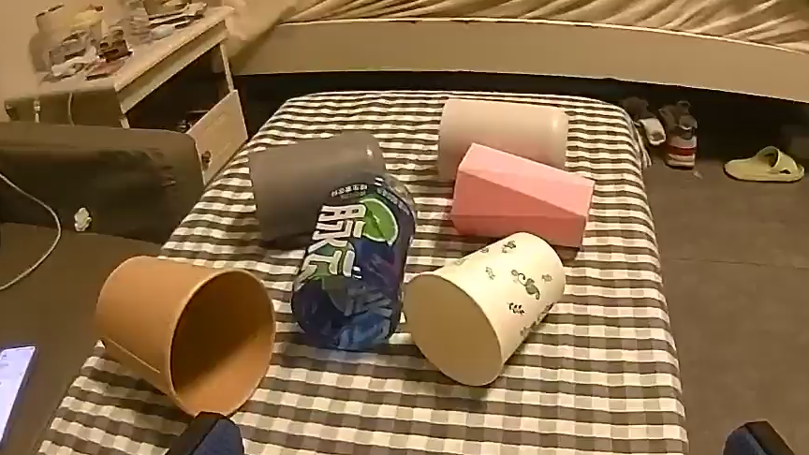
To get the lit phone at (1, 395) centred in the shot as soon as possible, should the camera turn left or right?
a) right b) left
b
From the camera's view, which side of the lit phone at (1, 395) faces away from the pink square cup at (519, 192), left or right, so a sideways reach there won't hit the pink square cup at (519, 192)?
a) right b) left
b
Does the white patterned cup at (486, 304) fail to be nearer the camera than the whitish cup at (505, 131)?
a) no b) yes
a
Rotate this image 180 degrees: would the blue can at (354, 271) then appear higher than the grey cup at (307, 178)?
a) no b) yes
b
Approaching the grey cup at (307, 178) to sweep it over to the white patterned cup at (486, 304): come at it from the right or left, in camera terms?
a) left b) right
a
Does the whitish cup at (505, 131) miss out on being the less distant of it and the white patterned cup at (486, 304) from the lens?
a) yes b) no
a
